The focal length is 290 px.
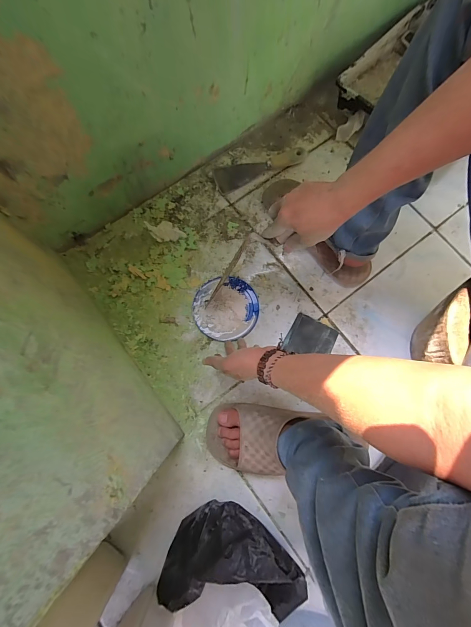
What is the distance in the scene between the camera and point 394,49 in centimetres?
66.3

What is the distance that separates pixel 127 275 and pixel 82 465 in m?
0.413

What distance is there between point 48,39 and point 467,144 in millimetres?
445

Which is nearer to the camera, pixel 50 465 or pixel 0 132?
pixel 50 465

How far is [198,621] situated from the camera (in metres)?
0.368

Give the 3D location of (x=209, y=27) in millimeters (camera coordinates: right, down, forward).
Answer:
(-37, -410, 415)

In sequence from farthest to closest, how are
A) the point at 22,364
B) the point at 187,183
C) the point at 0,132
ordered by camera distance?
the point at 187,183 → the point at 0,132 → the point at 22,364

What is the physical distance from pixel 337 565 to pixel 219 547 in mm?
212

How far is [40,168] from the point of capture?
42.1 centimetres

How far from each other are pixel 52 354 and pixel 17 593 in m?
0.199

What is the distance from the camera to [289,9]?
0.469 m

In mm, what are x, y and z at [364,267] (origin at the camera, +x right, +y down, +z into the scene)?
(251, -89, 565)

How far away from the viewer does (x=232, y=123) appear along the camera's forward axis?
1.928 ft

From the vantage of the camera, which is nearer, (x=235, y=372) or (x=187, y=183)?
(x=235, y=372)

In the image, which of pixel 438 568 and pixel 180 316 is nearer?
pixel 438 568

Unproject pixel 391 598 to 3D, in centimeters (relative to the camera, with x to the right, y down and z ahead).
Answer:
(8.4, 15.4, 15.7)

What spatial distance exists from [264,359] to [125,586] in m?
0.435

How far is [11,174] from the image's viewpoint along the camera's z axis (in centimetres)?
40.1

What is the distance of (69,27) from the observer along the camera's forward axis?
0.321 metres

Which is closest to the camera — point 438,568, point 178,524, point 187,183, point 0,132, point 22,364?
point 438,568

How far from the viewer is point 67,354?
1.005 feet

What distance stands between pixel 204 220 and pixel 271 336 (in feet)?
0.910

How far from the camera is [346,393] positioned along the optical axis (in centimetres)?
26.5
